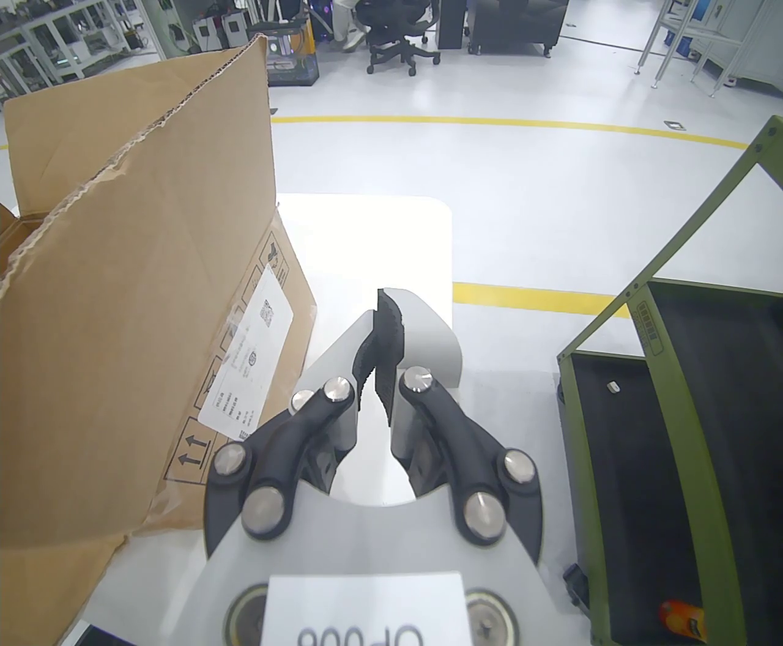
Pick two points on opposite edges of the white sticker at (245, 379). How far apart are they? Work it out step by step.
True span ≈ 12.7 cm
Edges: (222, 433), (283, 293)
Span in pixels = sqrt((283 - 222)^2 + (433 - 293)^2) = 153 px
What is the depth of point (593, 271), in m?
1.153
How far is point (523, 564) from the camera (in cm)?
5.3
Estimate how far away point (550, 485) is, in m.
0.772
